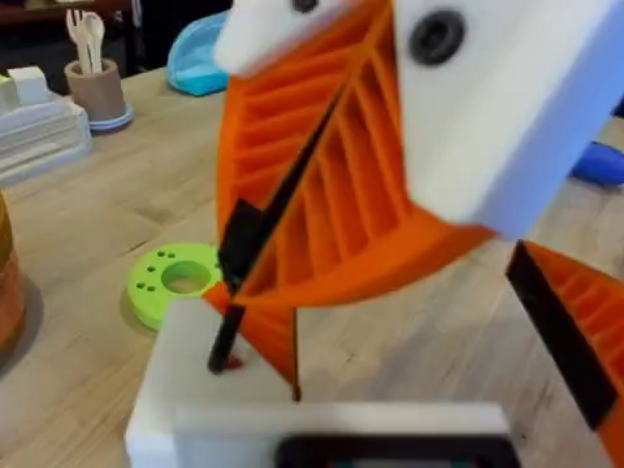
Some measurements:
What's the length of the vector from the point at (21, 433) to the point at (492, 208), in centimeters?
30.2 cm
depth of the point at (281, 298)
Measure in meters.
0.129 m
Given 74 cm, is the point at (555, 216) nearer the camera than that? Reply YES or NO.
YES
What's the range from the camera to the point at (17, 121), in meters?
0.468 m
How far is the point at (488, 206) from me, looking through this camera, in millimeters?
95 mm
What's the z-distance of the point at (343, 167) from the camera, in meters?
0.126 m
